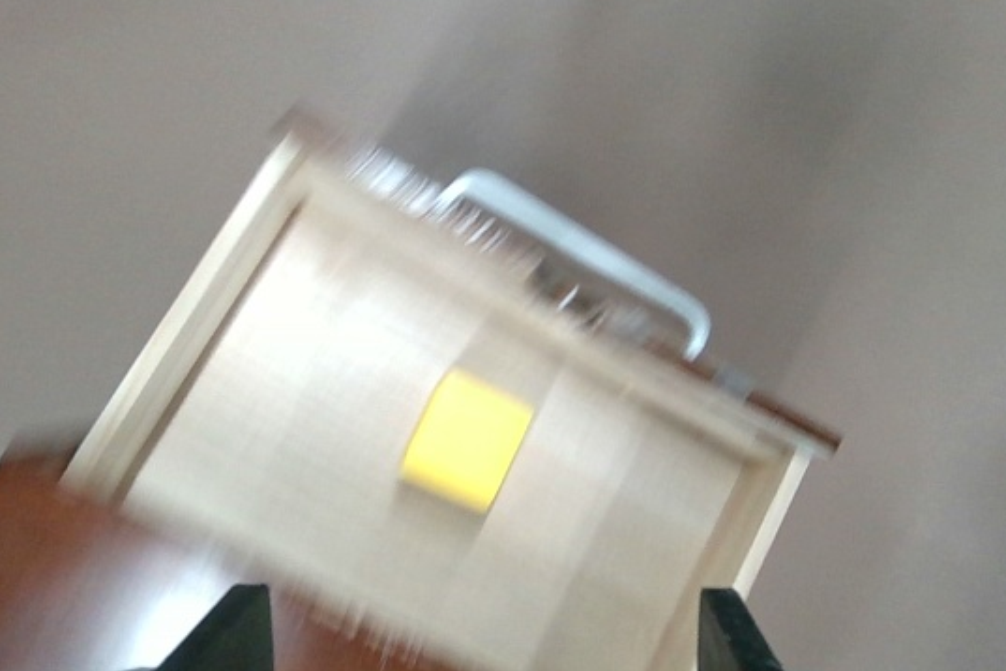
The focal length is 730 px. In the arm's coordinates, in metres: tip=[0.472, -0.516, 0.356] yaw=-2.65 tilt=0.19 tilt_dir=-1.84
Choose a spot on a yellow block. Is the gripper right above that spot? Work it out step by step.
Yellow block: at (463, 445)
Spot straight below the gripper: (458, 496)
Gap right in the picture ≈ 0.003 m
Gap up in the picture ≈ 0.025 m
Picture right, in the arm's axes = (cos(yaw), sin(yaw)) = (cos(-2.65), sin(-2.65)) = (-0.882, -0.472)
Picture up, in the arm's axes = (-sin(yaw), cos(yaw)) = (0.472, -0.882)
Move = gap right × picture right + gap up × picture up = 0.003 × (-0.882, -0.472) + 0.025 × (0.472, -0.882) = (0.009, -0.023) m
Goal = tip + move = (0.472, -0.516) + (0.009, -0.023) = (0.481, -0.539) m
Distance to move = √(0.009² + (-0.023)²) = 0.025 m
Lined up (within 0.02 m)? 0.025 ≥ 0.02, so no
